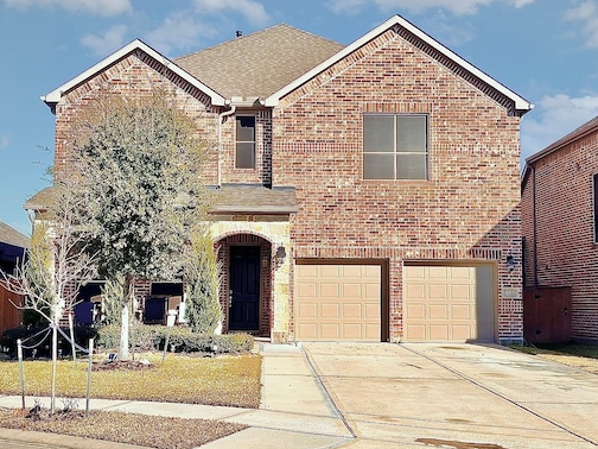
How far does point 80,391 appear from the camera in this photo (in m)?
11.3

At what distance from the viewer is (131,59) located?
2133cm

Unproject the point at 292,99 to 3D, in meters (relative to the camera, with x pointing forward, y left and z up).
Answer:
(21.10, 0.19, 3.54)

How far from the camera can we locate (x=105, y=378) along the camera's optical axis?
12.6 metres

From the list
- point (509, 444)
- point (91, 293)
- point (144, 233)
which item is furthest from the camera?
point (91, 293)

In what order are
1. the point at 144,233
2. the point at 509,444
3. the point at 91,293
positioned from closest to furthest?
1. the point at 509,444
2. the point at 144,233
3. the point at 91,293

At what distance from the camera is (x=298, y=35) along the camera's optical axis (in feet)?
87.9

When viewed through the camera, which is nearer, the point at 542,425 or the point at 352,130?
the point at 542,425

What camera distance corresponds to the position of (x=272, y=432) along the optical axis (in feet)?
29.0

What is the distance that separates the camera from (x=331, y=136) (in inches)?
832

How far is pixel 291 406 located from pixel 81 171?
6.64 metres

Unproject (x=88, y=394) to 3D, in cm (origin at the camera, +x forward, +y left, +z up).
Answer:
(939, 266, -215)

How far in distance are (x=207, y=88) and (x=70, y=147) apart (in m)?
6.22

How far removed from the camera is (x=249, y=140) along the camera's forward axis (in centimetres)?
2166

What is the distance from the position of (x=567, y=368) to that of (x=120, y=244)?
9666 millimetres

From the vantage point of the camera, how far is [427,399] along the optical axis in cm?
1167

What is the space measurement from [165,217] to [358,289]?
8.45 m

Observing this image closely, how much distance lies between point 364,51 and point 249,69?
4.45m

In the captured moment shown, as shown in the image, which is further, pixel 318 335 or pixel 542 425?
pixel 318 335

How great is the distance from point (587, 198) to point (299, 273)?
8.97 meters

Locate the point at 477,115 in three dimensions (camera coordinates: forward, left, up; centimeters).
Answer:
(2131, -506, 308)

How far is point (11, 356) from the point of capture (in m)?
15.7

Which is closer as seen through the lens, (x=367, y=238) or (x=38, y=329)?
(x=38, y=329)
